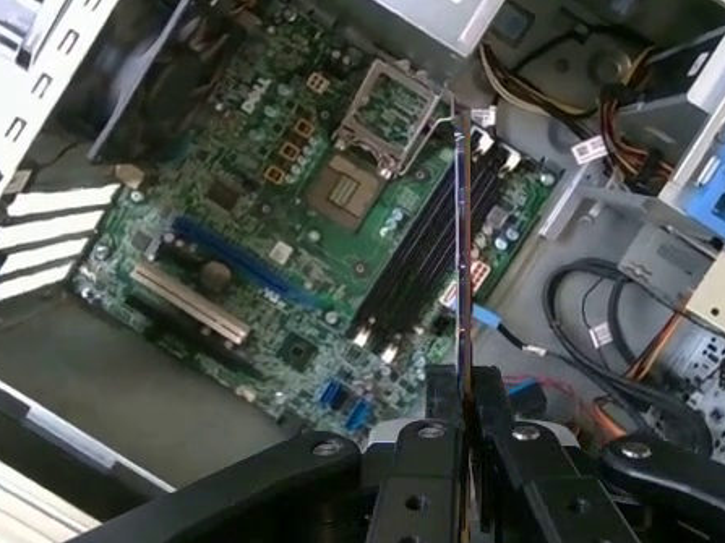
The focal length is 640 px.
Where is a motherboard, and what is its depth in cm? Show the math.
Pixel: (279, 253)
Edges: (216, 380), (414, 72)
Span in pixels = sqrt((414 - 216)**2 + (380 - 72)**2) = 366 px
Real span ~ 24.9 cm
Distance from the camera = focal length * real span / span in pixels = 640 * 24.9 / 366 = 43.5 cm
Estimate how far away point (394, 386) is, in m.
0.44
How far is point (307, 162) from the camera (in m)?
0.43
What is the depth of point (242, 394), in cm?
43.6
